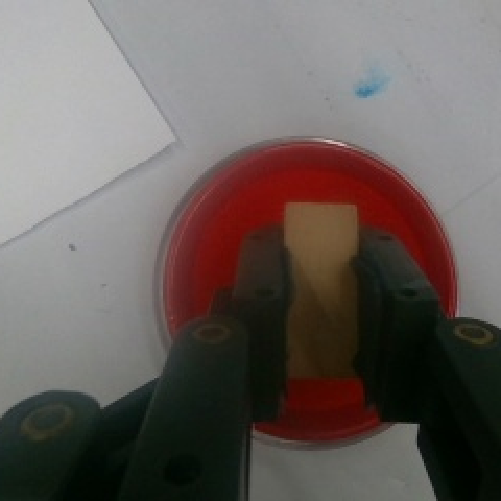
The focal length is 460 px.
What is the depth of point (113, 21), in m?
0.13
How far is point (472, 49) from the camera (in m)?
0.15
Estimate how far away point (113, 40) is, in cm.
13.2
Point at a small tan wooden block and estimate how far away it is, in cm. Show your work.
Position in the image: (320, 224)
Endpoints: (321, 205), (321, 376)
Size in pixels = 376 − 205 = 171 px
Actual size ≈ 3.5 cm
Depth = focal length × actual size ÷ size in pixels = 460 × 3.5 ÷ 171 = 9.4 cm
